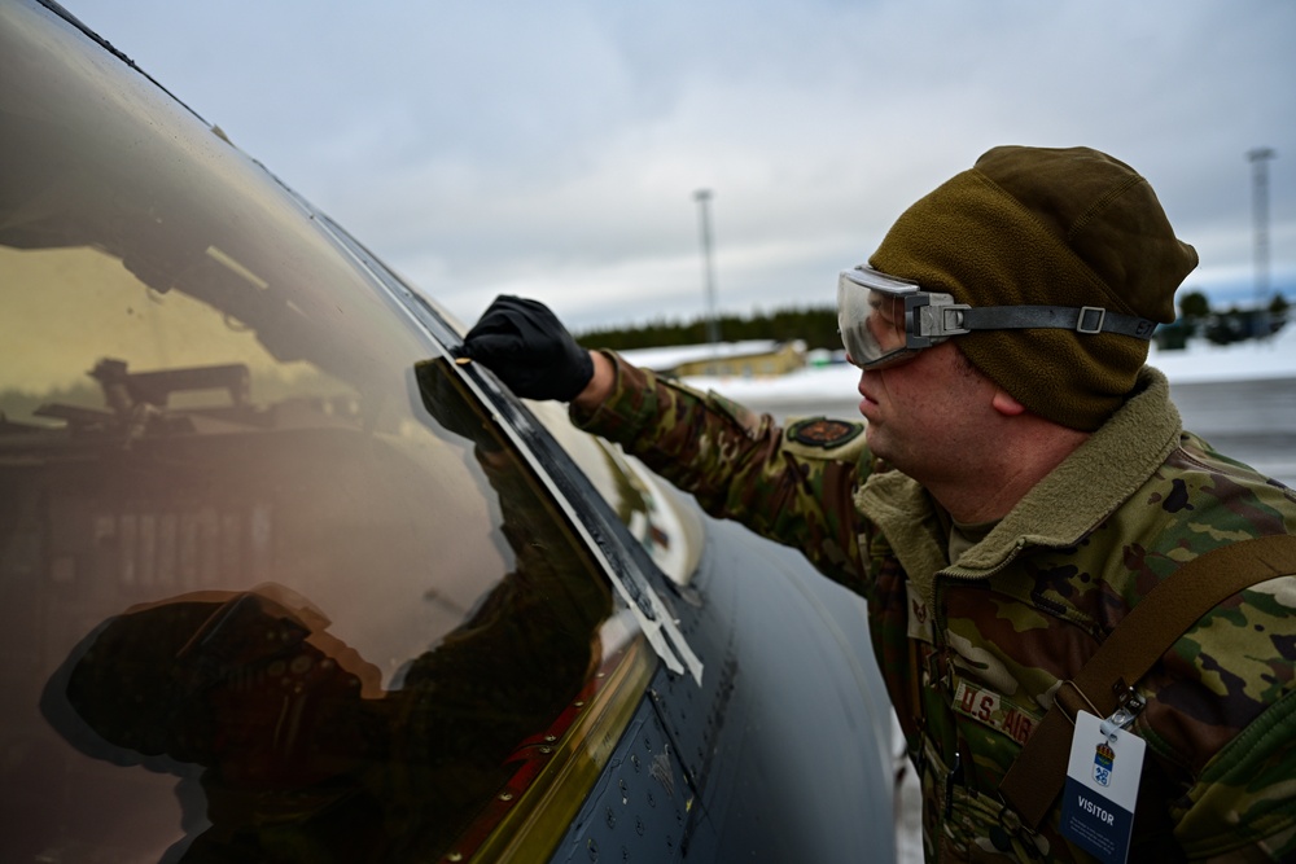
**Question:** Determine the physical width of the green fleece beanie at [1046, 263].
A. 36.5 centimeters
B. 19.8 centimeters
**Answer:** B

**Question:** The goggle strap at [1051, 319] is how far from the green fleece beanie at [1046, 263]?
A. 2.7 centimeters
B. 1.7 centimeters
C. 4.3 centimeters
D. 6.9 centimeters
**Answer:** C

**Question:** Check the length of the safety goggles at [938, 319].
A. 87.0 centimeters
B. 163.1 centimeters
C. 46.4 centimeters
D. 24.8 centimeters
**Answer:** D

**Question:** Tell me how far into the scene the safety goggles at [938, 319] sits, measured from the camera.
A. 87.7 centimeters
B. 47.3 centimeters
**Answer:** A

